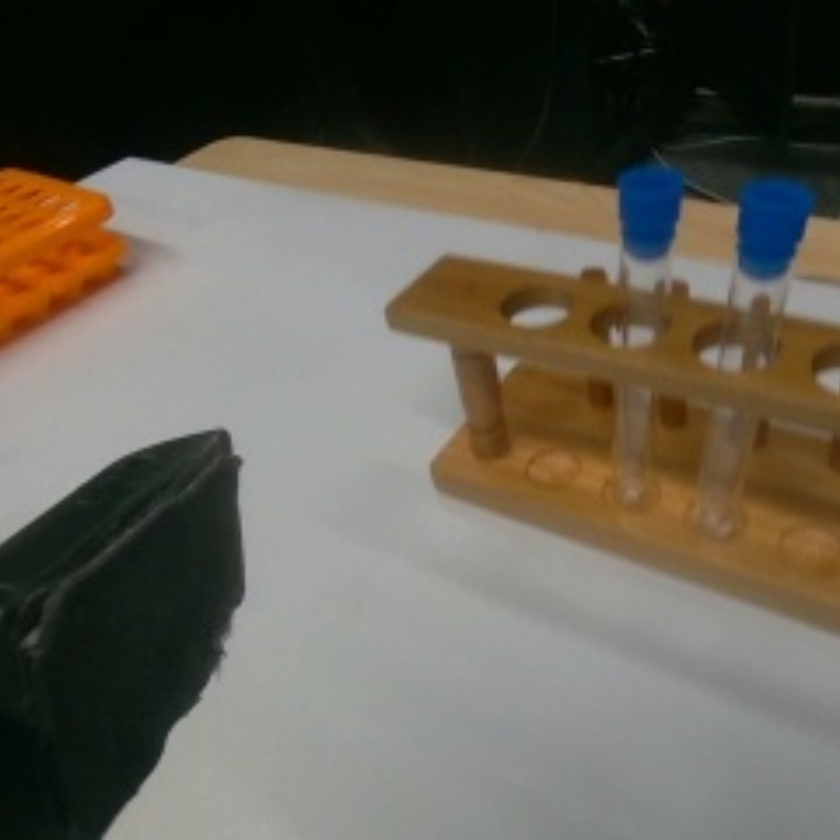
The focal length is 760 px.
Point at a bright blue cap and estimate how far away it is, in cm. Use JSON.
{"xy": [649, 183], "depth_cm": 18.8}
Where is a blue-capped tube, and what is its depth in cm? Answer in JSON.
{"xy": [775, 201], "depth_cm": 17.3}
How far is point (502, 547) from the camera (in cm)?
26.7
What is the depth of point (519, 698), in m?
0.224
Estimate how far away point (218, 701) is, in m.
0.236
